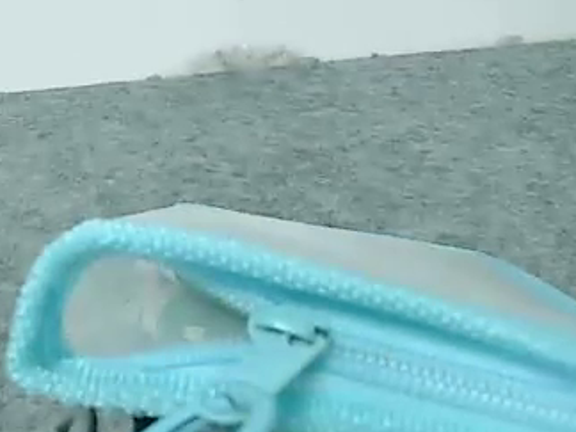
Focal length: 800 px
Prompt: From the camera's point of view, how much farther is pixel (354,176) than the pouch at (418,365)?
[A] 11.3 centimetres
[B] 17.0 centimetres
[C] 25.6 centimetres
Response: [C] 25.6 centimetres

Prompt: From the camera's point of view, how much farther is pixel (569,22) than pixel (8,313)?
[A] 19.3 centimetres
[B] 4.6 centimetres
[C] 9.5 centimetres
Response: [A] 19.3 centimetres

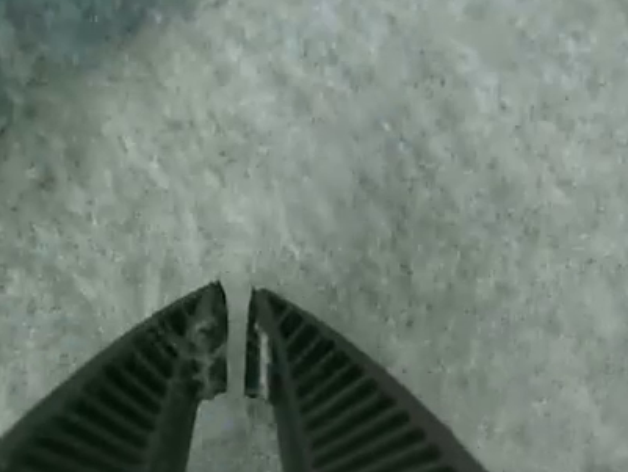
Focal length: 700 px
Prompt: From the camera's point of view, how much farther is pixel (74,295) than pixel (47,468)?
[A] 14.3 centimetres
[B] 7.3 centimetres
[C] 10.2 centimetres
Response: [B] 7.3 centimetres

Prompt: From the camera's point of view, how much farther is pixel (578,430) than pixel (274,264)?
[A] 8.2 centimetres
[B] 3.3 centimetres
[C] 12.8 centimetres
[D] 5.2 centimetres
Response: [B] 3.3 centimetres

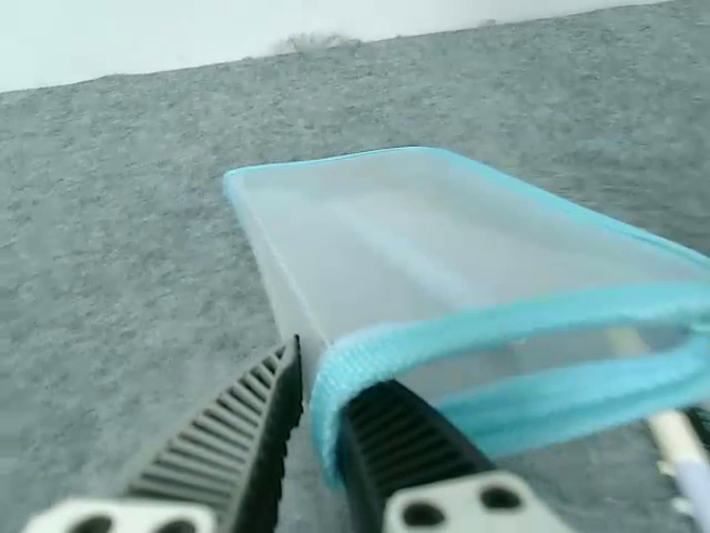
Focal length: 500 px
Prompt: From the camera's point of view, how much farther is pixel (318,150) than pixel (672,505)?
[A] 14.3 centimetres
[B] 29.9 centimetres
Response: [A] 14.3 centimetres

